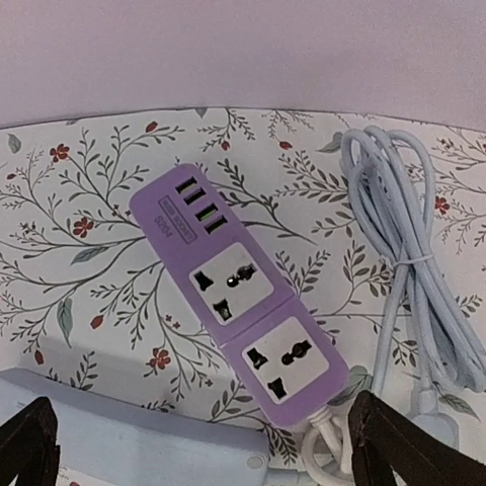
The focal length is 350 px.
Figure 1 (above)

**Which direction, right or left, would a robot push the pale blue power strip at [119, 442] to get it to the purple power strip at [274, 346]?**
right

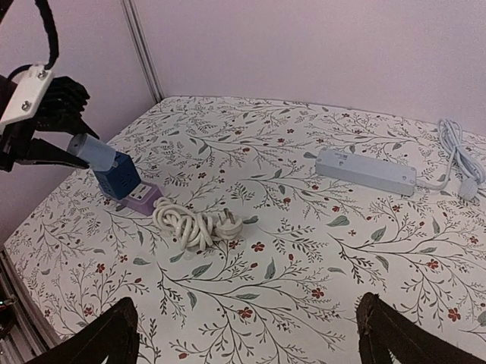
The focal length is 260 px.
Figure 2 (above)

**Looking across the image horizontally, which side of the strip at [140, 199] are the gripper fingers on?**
right

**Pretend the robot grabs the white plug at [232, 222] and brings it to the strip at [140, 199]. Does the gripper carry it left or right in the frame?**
left

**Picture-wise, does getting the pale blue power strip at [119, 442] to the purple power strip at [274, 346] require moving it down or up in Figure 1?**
up

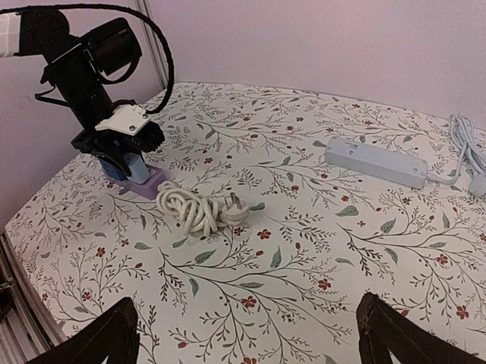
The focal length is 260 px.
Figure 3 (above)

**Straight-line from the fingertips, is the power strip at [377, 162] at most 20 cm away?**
No.

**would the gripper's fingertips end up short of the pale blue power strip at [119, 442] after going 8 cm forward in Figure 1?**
No.

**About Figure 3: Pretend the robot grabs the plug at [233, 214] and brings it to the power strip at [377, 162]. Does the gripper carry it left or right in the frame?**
right

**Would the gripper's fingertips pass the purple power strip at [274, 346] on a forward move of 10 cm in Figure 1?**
Yes.

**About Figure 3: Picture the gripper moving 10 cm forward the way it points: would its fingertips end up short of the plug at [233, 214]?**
Yes.

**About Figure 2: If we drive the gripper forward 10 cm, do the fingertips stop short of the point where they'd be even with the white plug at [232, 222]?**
Yes.

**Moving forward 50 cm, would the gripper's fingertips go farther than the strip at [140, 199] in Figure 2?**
Yes.

